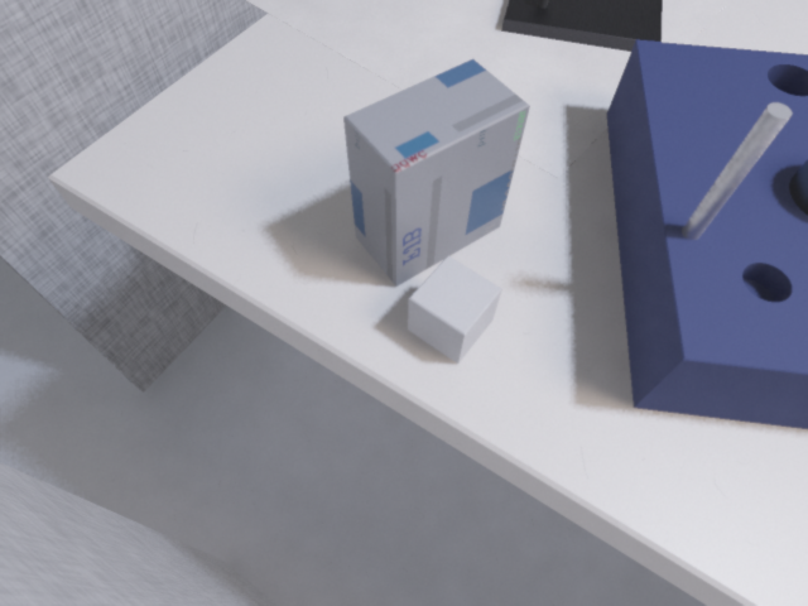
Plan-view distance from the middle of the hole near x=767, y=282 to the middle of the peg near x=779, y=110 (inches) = 1.4 in
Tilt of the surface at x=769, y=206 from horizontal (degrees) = 0 degrees
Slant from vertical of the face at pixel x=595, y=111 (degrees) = 90 degrees
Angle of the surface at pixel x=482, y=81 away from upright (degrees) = 90 degrees
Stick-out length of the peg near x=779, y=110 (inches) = 2.5 in
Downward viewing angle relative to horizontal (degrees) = 59 degrees
